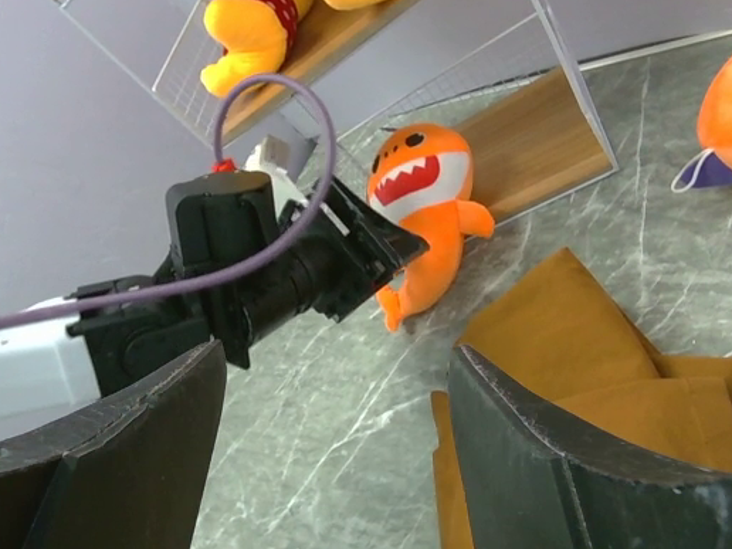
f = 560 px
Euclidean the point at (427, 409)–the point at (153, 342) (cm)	27.0
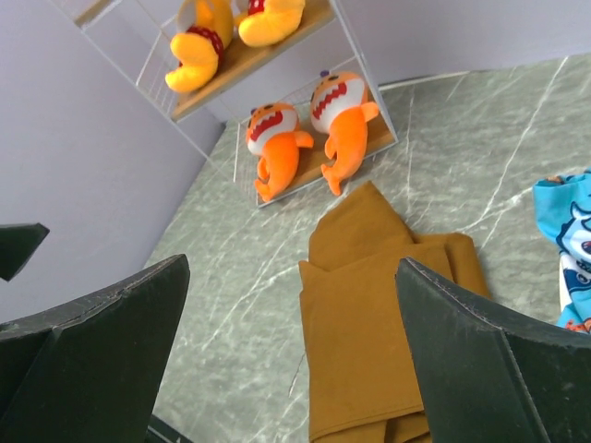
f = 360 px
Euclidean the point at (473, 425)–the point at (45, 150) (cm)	85.2
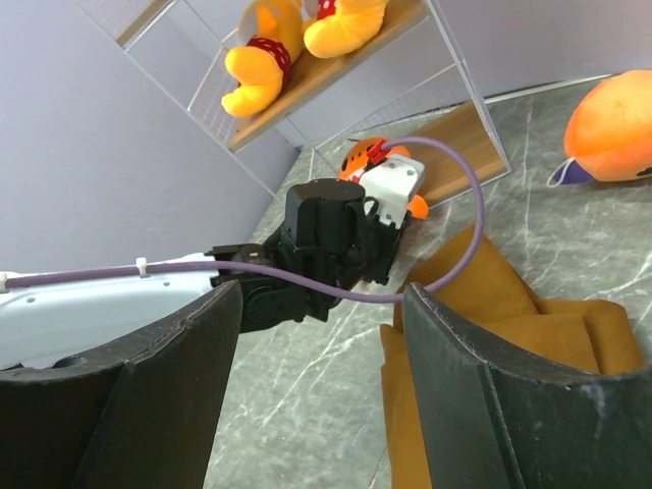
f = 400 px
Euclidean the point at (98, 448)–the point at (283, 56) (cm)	50.9
